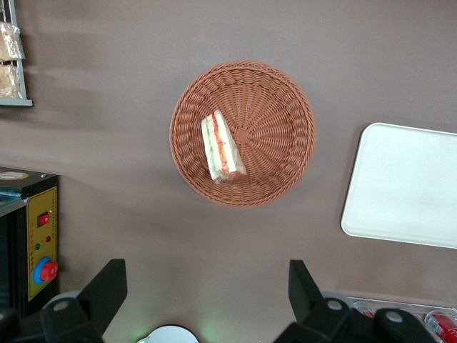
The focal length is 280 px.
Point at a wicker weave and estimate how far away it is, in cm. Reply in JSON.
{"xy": [265, 108], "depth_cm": 58.1}
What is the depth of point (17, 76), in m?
0.55
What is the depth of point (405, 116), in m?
0.60
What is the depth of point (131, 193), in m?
0.64
